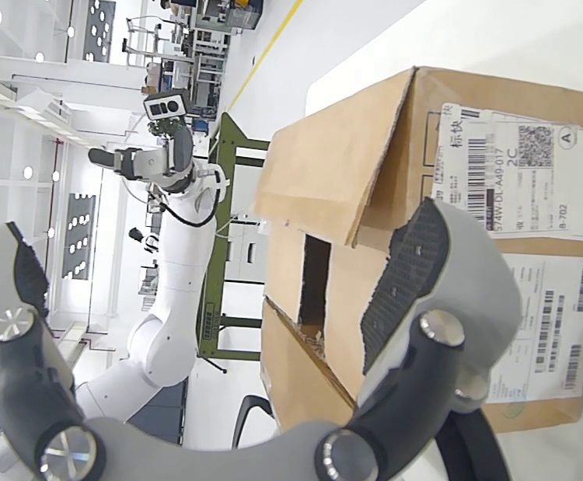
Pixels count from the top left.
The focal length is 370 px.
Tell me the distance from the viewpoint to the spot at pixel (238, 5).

3.80 metres

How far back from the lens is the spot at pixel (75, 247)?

6.37 metres

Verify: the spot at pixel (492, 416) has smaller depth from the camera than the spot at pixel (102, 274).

Yes

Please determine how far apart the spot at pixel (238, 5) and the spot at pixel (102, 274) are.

5.06 metres

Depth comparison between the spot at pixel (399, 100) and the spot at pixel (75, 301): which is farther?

The spot at pixel (75, 301)

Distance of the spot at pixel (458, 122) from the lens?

0.24 metres

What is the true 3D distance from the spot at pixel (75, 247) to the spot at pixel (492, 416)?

7.40 metres

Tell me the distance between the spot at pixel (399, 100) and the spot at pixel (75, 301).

7.49 metres

